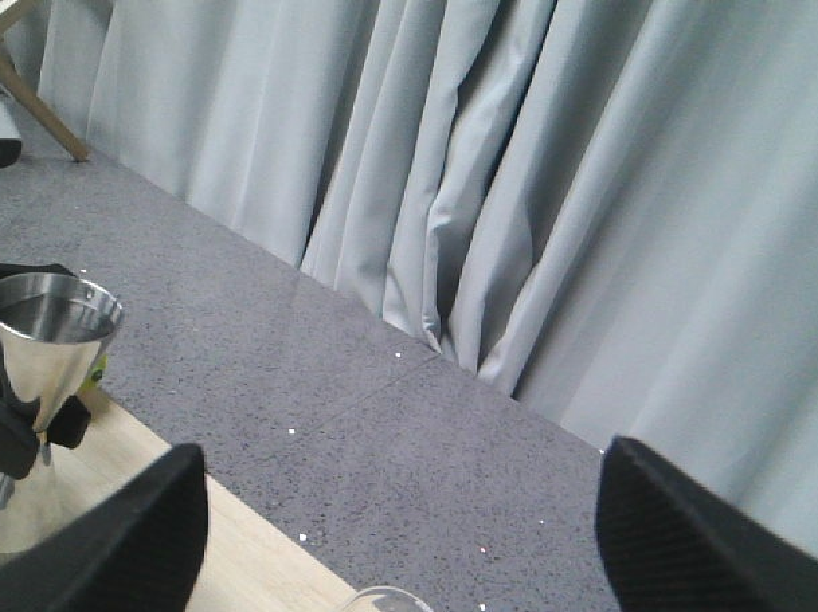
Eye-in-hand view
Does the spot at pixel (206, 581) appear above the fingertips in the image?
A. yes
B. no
B.
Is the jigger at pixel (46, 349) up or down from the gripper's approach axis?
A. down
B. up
A.
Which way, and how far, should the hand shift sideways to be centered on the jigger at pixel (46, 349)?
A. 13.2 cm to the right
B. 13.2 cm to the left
B.
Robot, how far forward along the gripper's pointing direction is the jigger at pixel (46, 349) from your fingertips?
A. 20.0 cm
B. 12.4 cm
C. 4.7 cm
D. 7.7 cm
B.
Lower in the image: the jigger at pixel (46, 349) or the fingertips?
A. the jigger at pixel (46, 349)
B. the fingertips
B.
